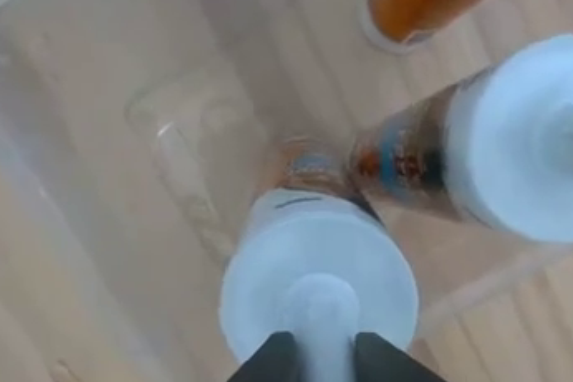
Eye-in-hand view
**Question:** what correction lines the end effector up with the upright sealant cartridge seen at <317, 300>? horizontal and vertical
**Answer:** Left by 0.1 inches, up by 0.3 inches.

**Question:** Can you tell how far the upright sealant cartridge seen at <317, 300> is from the camera?
**Answer:** 4.4 inches.

